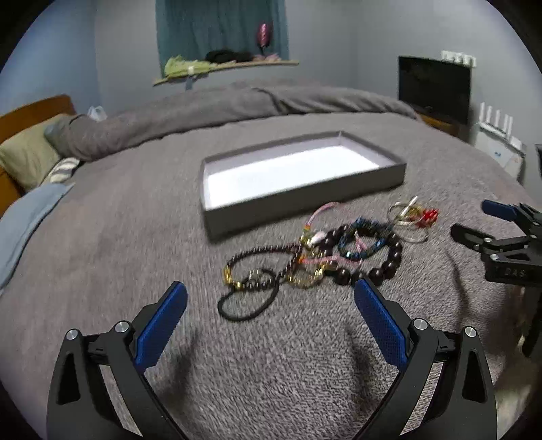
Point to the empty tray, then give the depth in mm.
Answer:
[305,199], 234 mm

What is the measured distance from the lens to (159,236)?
239mm

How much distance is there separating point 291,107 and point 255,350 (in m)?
0.810

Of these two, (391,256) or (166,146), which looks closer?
(391,256)

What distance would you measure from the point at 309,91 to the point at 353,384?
0.923 m

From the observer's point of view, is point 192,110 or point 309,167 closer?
point 309,167

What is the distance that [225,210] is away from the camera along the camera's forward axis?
0.212 m

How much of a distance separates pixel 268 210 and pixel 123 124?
2.938 ft

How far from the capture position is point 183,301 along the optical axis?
10.7 cm

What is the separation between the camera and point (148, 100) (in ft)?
5.447

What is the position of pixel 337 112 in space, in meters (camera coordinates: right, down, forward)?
(0.277, -0.466, 0.755)

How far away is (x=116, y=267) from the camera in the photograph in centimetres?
19.6

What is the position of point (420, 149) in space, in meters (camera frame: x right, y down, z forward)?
(0.379, -0.190, 0.406)

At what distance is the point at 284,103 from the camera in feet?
2.333

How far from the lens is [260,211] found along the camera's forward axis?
225 millimetres

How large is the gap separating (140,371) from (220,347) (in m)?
0.079

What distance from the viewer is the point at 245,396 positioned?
0.302 feet

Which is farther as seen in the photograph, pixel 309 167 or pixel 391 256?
pixel 309 167

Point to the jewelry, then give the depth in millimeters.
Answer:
(315, 257), 182 millimeters
